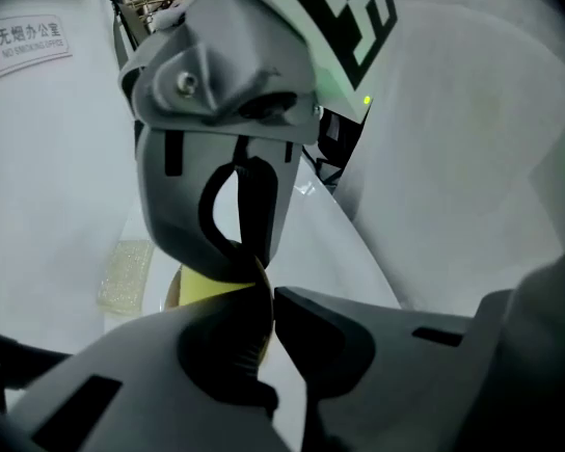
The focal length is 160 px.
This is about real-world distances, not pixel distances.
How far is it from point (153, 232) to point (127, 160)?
1.354 feet

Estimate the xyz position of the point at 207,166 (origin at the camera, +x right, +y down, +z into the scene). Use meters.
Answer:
(-0.035, -0.027, 0.064)

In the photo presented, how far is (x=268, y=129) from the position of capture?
0.073 m

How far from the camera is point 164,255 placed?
222 millimetres

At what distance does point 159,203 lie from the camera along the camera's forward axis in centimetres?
5.6

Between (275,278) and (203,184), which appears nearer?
(203,184)

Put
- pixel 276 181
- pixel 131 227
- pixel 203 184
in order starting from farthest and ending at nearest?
pixel 131 227 > pixel 276 181 > pixel 203 184

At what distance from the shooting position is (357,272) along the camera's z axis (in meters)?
0.206

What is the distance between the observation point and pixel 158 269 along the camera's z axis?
20.6cm

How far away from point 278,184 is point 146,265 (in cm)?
25.4

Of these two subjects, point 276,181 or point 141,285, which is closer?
point 276,181

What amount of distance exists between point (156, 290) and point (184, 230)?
0.208 m

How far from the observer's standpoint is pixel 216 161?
0.066m

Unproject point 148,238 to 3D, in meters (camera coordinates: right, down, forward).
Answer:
(-0.235, 0.027, 0.221)

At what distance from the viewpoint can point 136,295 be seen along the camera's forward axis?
0.169 metres

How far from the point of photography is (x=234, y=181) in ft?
1.093

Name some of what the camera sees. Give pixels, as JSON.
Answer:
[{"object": "cloth", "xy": [199, 287]}]

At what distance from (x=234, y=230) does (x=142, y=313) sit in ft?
0.655
